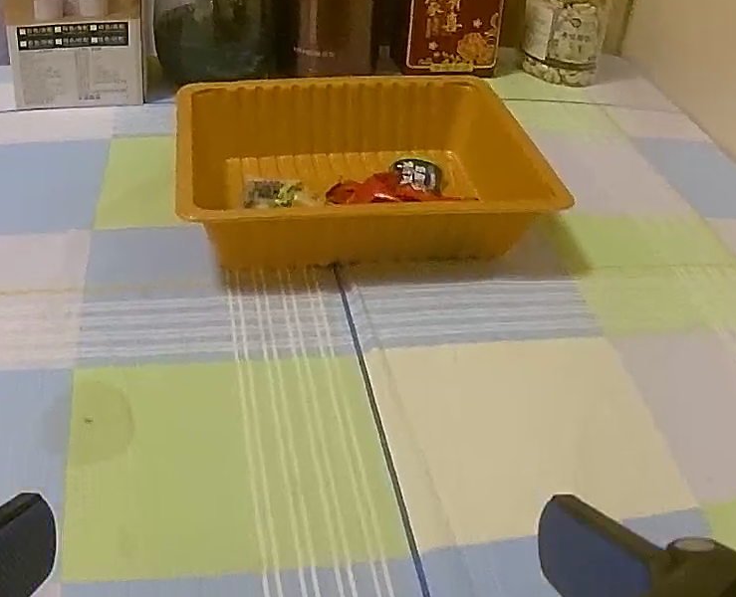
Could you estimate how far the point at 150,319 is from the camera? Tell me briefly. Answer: The distance from the camera to the point at 150,319 is 18.4 inches.
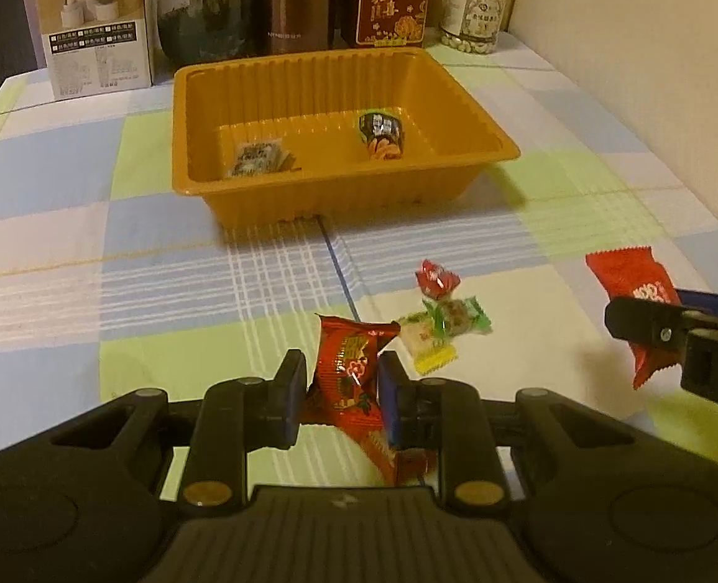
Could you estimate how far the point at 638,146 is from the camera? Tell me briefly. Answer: The distance from the camera to the point at 638,146 is 20.4 inches.
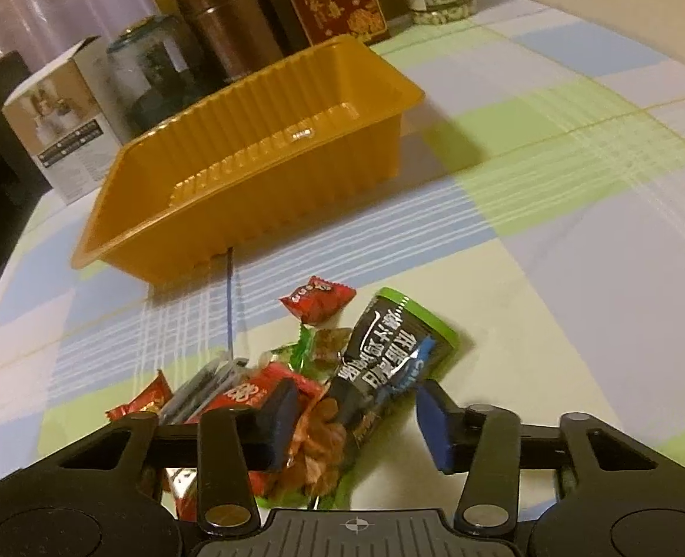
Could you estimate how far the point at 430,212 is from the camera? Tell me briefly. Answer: The distance from the camera to the point at 430,212 is 10.9 inches.
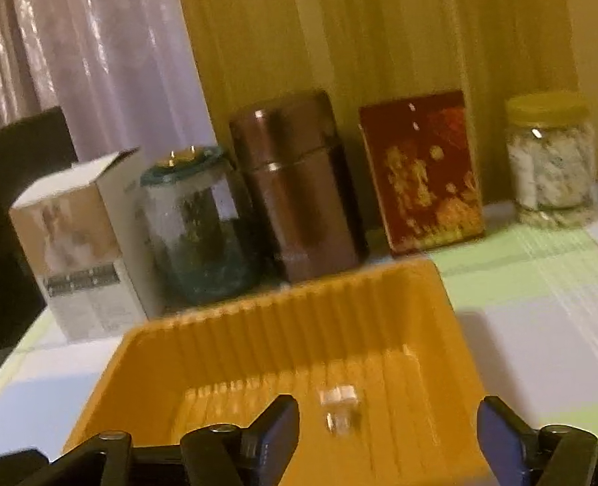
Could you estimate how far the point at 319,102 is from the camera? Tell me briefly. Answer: The distance from the camera to the point at 319,102 is 19.2 inches.
